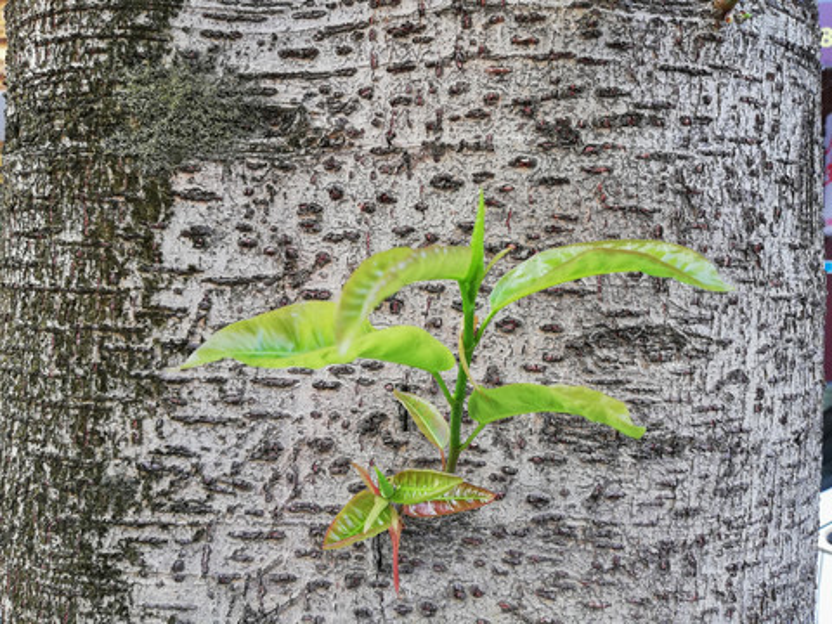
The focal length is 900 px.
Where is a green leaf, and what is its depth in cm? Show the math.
Location: (318, 340)
Edge pixels: (207, 340), (449, 351)
Apparent size = √((449 - 207)² + (351 - 340)²) = 242 px
True size ≈ 8.2 cm
Distance from the camera = focal length × true size / apparent size = 900 × 8.2 / 242 = 30.5 cm
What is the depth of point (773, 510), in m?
0.418
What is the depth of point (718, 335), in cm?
40.6
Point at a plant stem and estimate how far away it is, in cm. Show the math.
Location: (460, 385)
Edge pixels: (451, 472), (472, 297)
Apparent size = √((472 - 451)² + (472 - 297)²) = 176 px
True size ≈ 6.8 cm
Distance from the camera = focal length × true size / apparent size = 900 × 6.8 / 176 = 34.8 cm
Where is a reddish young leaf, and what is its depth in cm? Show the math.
Location: (451, 501)
Edge pixels: (404, 513), (496, 494)
Apparent size = √((496 - 404)² + (513 - 494)²) = 94 px
True size ≈ 3.7 cm
Distance from the camera = focal length × true size / apparent size = 900 × 3.7 / 94 = 35.4 cm
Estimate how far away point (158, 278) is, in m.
0.411
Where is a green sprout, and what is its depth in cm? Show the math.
Location: (427, 354)
Edge pixels: (182, 364), (713, 266)
Apparent size = √((713 - 182)² + (364 - 266)²) = 540 px
True size ≈ 18.4 cm
Distance from the camera = focal length × true size / apparent size = 900 × 18.4 / 540 = 30.7 cm
